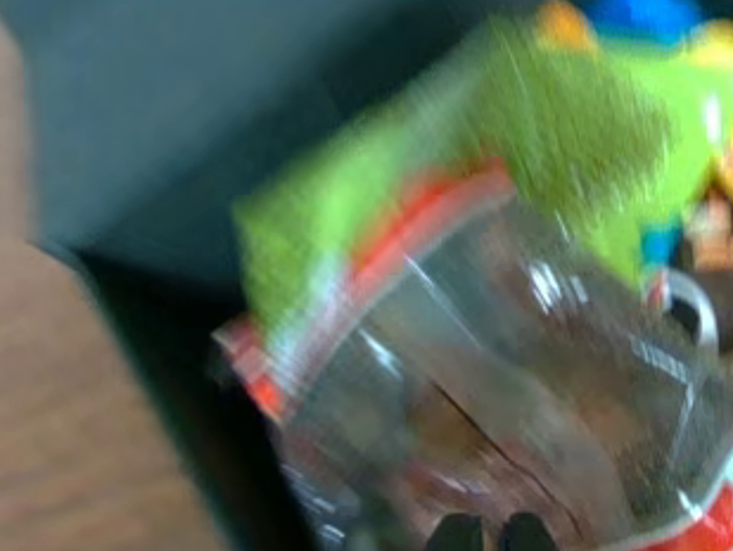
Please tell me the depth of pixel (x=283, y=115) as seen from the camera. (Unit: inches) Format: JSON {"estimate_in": 8.2}
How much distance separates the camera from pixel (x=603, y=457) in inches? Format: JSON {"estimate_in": 4.6}
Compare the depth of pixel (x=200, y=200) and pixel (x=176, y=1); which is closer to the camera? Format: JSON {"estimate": "pixel (x=200, y=200)"}
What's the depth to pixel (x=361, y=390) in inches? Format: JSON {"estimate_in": 5.7}
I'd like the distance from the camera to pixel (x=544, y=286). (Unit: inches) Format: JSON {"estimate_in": 5.2}
